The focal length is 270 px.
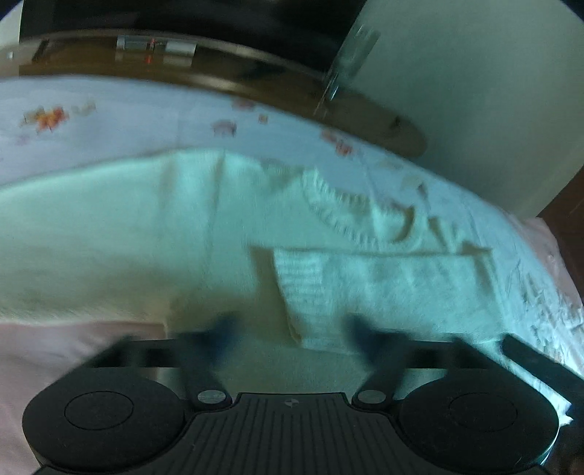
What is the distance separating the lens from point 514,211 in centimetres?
138.6

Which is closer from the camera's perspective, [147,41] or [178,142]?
[178,142]

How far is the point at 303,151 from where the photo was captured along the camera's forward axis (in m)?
0.313

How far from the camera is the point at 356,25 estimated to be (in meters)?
0.635

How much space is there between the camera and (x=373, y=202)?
300 millimetres

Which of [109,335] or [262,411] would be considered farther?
[109,335]

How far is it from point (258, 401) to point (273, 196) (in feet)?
0.639

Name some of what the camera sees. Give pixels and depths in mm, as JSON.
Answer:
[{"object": "wooden TV stand", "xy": [256, 80], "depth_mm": 635}, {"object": "floral bedsheet", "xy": [120, 124], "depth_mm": 220}, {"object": "ribbed neckline", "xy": [335, 215], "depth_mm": 255}, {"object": "cream sweater", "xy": [153, 249], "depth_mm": 160}]

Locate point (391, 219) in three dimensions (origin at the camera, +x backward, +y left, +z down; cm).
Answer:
(-29.5, -11.1, -3.7)

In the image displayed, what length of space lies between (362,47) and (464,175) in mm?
893

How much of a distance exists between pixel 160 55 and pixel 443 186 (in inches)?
33.60

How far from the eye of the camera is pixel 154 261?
156 mm

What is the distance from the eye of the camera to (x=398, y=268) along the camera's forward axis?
24.7 centimetres

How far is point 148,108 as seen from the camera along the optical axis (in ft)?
0.831

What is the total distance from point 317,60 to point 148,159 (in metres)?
0.681

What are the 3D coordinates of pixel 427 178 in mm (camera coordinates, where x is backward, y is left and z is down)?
(-436, -241, -133)

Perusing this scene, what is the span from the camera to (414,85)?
891mm

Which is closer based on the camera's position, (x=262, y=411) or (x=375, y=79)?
(x=262, y=411)
